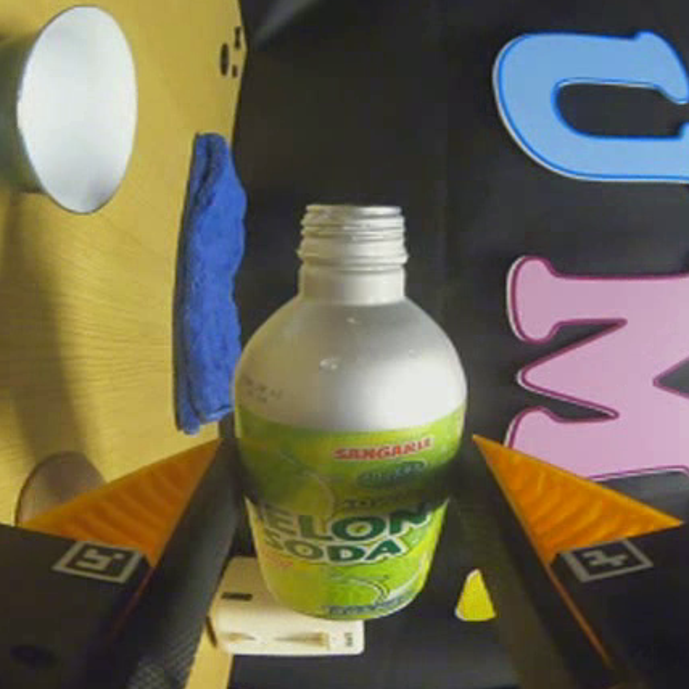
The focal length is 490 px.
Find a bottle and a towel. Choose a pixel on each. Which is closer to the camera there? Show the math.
Bottle: pixel (348, 395), depth ~ 11.0 cm
Towel: pixel (211, 222), depth ~ 45.0 cm
Comparison: 11.0 < 45.0
Closer to the camera: bottle
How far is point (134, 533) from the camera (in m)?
0.08
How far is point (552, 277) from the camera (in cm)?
54.5
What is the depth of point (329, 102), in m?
0.64
